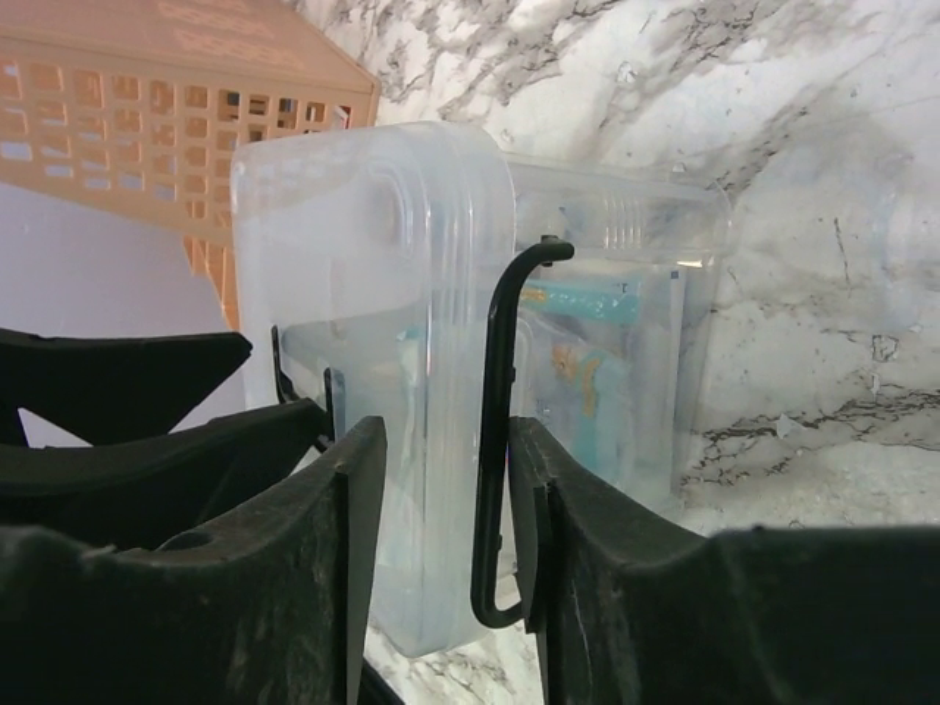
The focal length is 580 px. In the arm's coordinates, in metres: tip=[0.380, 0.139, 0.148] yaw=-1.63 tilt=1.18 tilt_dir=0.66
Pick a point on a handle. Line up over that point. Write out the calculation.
Handle: at (498, 426)
Where the gripper would land: (480, 421)
Gap right in the image ≈ 0.006 m
Gap up in the image ≈ -0.001 m
Image right, in the arm's axes = (cos(yaw), sin(yaw)) = (cos(-1.63), sin(-1.63)) = (-0.059, -0.998)
Image up, in the arm's axes = (-sin(yaw), cos(yaw)) = (0.998, -0.059)
Move = gap right × image right + gap up × image up = 0.006 × (-0.059, -0.998) + (-0.001) × (0.998, -0.059) = (-0.001, -0.006) m
Goal = tip + move = (0.380, 0.139) + (-0.001, -0.006) = (0.379, 0.133) m
Length of the move = √((-0.001)² + (-0.006)²) = 0.006 m
Lined up before moving (within 0.02 m)? 0.006 < 0.02, so yes
